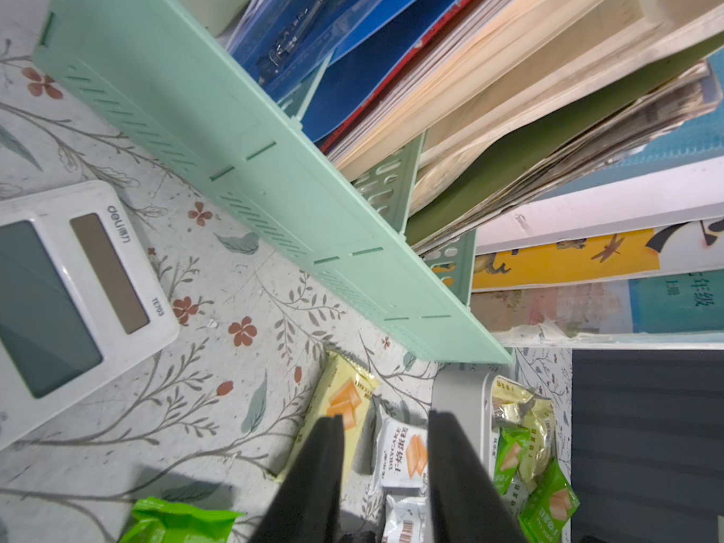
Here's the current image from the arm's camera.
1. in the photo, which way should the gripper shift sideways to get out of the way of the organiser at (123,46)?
right
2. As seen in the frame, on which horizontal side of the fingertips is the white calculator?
left
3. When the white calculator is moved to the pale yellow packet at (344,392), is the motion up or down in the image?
down
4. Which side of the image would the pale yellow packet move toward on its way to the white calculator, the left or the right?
left
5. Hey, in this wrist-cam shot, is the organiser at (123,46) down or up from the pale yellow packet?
up
